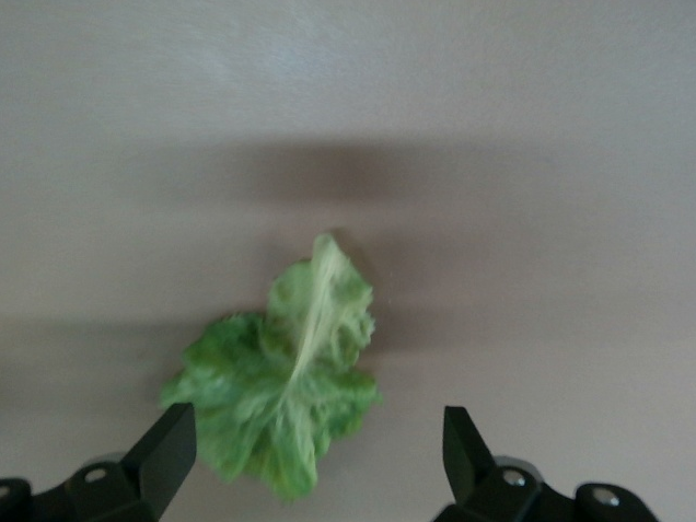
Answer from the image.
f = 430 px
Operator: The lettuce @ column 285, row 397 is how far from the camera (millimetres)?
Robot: Approximately 242 millimetres
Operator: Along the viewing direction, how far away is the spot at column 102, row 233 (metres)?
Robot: Approximately 0.22 metres
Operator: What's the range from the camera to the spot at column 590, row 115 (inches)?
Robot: Approximately 9 inches
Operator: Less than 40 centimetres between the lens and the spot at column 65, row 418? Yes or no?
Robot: Yes
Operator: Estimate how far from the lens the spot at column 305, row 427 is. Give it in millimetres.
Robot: Approximately 254 millimetres
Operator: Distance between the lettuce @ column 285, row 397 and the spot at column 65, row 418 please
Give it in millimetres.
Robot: Approximately 138 millimetres
